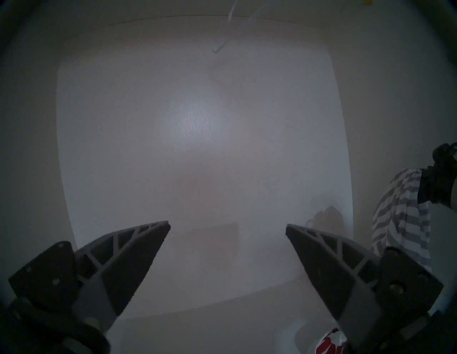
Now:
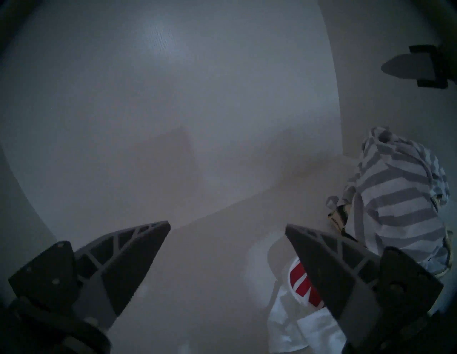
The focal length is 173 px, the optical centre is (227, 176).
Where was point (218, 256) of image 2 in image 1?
[251, 336]
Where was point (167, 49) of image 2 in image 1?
[238, 165]
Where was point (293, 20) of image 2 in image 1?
[325, 152]
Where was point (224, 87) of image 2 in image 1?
[271, 198]
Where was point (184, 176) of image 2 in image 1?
[227, 261]
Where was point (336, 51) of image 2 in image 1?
[354, 175]
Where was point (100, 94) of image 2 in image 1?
[182, 187]
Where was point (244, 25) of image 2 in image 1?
[291, 155]
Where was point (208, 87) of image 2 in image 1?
[260, 196]
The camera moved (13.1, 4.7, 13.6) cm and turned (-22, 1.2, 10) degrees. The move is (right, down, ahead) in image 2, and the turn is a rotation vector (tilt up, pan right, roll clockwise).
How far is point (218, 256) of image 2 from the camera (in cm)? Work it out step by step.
In image 1: (251, 336)
Lens distortion: too large to triangulate
Depth by eye ≈ 37.8 cm
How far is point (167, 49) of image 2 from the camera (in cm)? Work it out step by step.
In image 1: (238, 165)
Lens distortion: too large to triangulate
Depth by eye ≈ 34.6 cm
